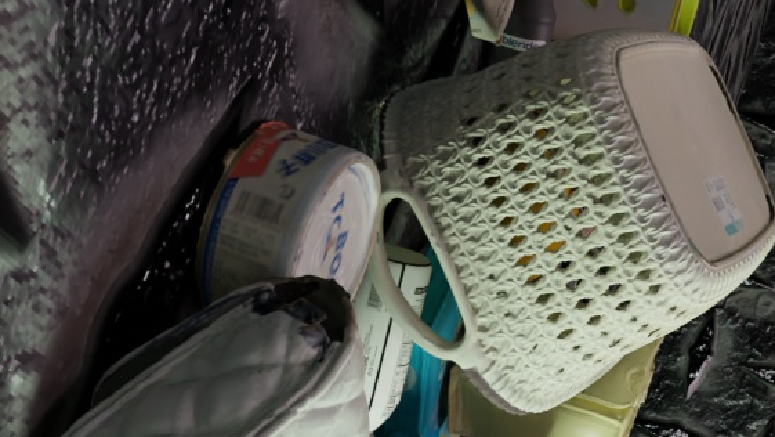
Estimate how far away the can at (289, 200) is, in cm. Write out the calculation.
Endpoints: (205, 212), (377, 211)
True size ≈ 7.0 cm
Size in the image = √((377 − 205)² + (212 − 211)²) = 172 px
Focal length ≈ 1270 px
Distance = focal length × true size / size in the image = 1270 × 7.0 / 172 = 51.7 cm
